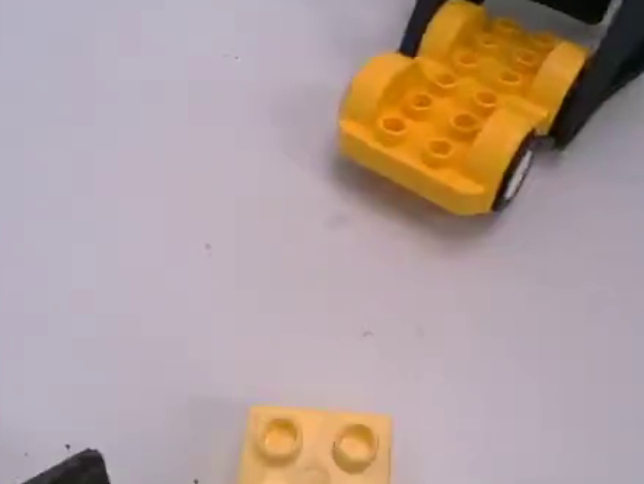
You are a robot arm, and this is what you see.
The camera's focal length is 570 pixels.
The distance from the camera to the point at column 6, row 321 is 15.9 cm.
The z-distance from the camera to the point at column 6, row 413 is 14.4 cm.
From the point at column 312, row 312 to the point at column 442, row 57 it is 10.3 cm.
Looking through the camera, the point at column 312, row 312 is about 16.4 cm away.
The image puts the point at column 488, row 379 at a depth of 15.3 cm.
From the lens, the point at column 168, row 309 is about 16.3 cm away.
The range from the camera to the point at column 442, row 57 is 20.0 cm.
The distance from the point at column 6, row 321 to the point at column 528, row 188 is 16.6 cm.
